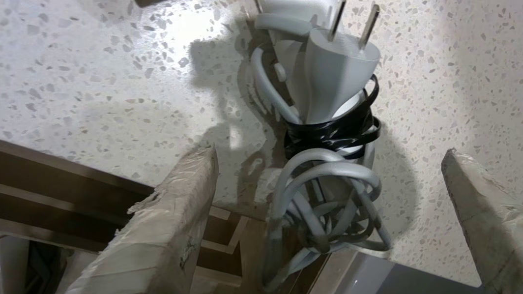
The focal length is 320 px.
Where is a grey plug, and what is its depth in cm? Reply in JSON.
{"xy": [342, 58], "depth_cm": 12.0}
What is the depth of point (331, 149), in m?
0.153
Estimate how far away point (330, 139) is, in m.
0.153
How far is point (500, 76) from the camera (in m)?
0.215
